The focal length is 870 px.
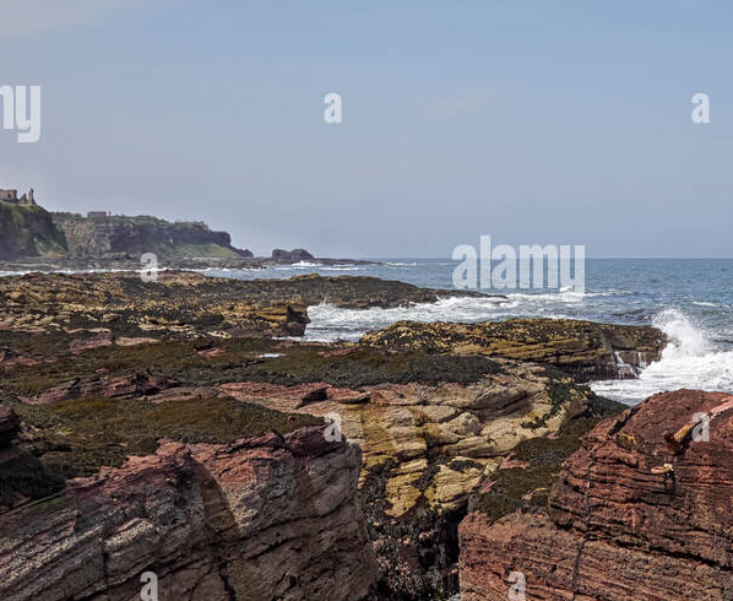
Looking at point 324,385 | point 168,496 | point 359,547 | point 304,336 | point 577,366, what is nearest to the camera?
point 168,496

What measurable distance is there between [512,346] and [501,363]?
7687 mm

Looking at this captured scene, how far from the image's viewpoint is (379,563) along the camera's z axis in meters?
20.3

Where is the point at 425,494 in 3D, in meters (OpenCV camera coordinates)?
(1.64, 5.26, 23.30)

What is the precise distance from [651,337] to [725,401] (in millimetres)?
40691

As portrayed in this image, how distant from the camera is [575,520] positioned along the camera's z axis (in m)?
14.0

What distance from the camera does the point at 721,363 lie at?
4584cm

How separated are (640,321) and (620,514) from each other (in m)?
59.9

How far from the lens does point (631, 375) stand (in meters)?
44.4

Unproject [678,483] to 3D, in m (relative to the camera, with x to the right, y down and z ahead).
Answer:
(4.55, 2.69, 12.05)

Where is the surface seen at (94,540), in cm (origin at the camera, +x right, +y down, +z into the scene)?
(-390, 355, 1355)

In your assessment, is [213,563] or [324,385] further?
[324,385]

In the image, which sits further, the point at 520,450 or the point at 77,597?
the point at 520,450

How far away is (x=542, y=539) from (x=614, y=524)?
156 cm

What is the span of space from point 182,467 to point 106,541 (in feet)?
7.68

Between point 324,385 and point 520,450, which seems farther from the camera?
point 324,385

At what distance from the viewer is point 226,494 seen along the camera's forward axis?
1616 cm

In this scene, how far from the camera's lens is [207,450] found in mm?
17136

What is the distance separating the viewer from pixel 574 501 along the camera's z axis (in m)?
14.1

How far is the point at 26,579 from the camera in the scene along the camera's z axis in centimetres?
1239

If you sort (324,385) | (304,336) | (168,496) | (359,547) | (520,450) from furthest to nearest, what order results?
(304,336) → (324,385) → (520,450) → (359,547) → (168,496)

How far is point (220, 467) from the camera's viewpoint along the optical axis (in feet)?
54.4

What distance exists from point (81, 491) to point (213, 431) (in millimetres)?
5154
